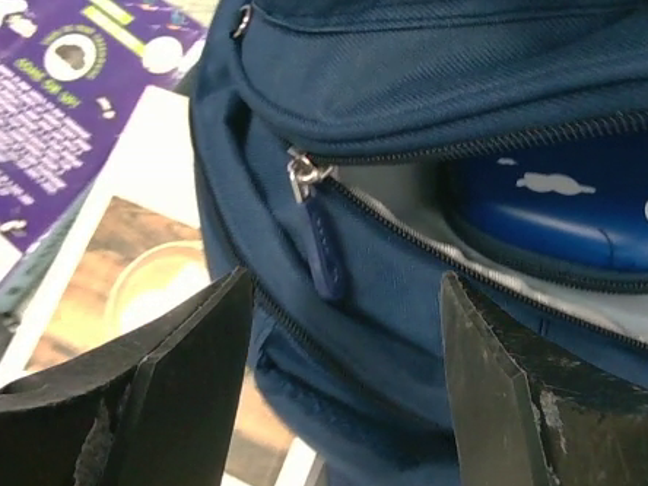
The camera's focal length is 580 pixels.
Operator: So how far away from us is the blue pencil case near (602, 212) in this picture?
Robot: 6.1 in
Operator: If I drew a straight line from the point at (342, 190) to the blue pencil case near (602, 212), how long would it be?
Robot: 2.9 in
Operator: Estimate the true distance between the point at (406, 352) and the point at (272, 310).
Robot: 1.7 in
